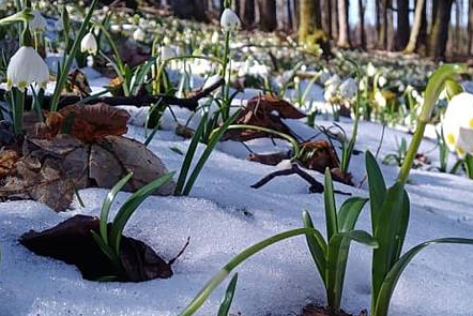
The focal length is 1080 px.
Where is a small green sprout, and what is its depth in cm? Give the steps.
Pixel: (121, 217)
Edge pixels: (104, 253), (170, 171)
Apparent span = √((170 − 104)² + (253 − 171)²) = 105 px
Real span ≈ 5.0 cm
Distance = focal length × real span / apparent span = 1080 × 5.0 / 105 = 51.4 cm
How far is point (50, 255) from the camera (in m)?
0.515
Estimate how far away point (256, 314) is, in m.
0.496
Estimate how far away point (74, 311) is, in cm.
46.5
